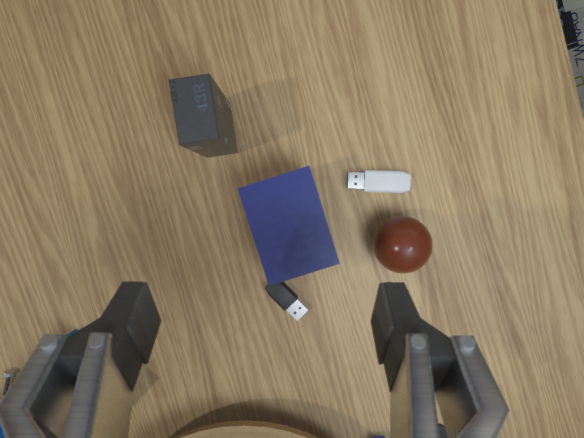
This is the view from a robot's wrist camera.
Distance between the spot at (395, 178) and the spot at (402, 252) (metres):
0.058
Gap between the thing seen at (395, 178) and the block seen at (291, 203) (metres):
0.024
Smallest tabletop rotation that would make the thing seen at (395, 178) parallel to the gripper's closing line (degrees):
2
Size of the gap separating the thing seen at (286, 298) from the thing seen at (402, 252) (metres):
0.063
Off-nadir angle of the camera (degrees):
4
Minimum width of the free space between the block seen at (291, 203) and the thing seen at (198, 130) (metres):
0.028
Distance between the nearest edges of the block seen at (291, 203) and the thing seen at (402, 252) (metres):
0.028
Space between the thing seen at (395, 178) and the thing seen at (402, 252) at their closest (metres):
0.019
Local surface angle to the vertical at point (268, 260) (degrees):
90
